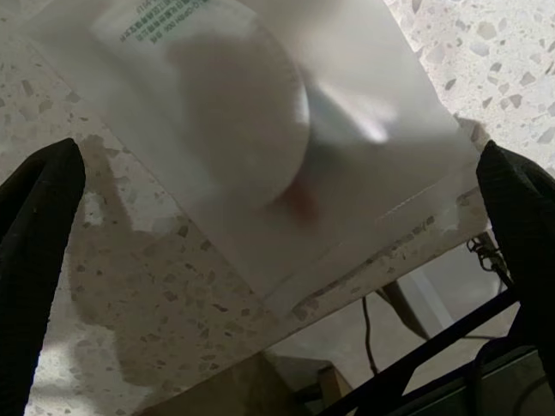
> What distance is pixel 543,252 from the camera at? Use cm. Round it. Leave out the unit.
11
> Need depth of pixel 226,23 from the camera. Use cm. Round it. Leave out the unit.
12
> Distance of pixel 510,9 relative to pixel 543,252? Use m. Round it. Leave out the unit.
0.06
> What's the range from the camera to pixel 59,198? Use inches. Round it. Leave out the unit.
5
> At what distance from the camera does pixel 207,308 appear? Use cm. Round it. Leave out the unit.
16
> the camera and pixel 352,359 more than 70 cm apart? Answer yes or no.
Yes.
